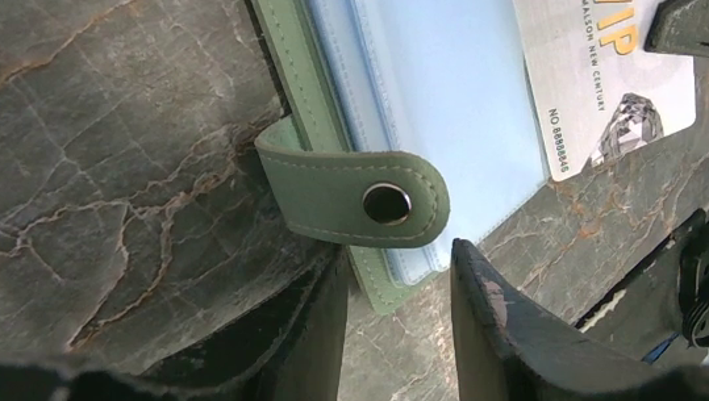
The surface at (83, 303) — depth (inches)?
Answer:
4.7 in.
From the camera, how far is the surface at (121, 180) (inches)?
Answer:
4.6 in.
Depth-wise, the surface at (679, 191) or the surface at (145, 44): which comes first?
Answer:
The surface at (145, 44).
